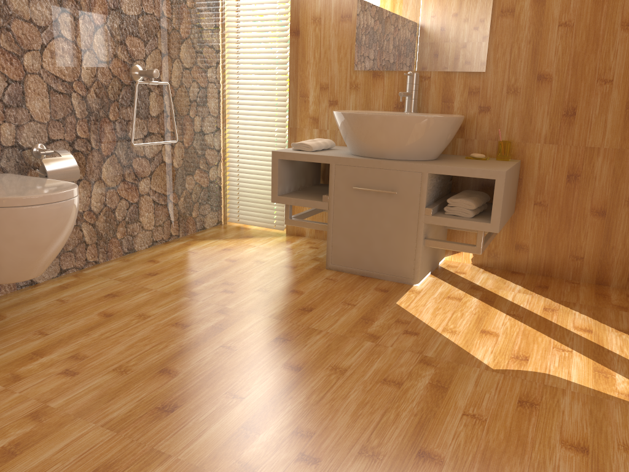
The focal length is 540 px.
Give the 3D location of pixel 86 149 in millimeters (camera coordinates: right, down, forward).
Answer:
(-1053, -399, 2520)

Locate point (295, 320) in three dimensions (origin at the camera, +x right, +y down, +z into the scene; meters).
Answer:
(-0.07, 0.33, 2.13)

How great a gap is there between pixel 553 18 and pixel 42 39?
224 centimetres

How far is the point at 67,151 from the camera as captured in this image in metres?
2.32

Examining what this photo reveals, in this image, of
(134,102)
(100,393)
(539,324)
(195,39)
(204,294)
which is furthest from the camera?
(195,39)

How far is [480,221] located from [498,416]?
1.03 m

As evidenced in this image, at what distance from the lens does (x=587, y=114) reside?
2.52 metres

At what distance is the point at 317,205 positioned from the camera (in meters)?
2.70

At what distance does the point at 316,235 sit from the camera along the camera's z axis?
3311 mm

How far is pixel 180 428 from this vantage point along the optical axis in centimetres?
143

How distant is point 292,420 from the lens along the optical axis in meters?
1.48

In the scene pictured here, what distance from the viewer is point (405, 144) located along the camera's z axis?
2465mm

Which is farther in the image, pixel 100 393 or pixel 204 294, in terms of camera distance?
pixel 204 294

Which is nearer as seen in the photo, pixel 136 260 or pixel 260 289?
pixel 260 289

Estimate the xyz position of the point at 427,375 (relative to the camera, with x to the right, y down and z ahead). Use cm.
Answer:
(36, 44, 174)

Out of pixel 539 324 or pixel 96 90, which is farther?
pixel 96 90

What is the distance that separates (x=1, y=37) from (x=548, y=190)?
2.47 meters

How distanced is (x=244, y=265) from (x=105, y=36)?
1.26m

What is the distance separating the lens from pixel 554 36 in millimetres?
2513

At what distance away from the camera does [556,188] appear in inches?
104

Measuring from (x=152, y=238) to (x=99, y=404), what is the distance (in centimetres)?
157

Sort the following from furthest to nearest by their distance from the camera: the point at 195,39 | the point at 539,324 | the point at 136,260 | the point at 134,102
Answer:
the point at 195,39, the point at 136,260, the point at 134,102, the point at 539,324

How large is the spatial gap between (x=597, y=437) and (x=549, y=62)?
69.7 inches
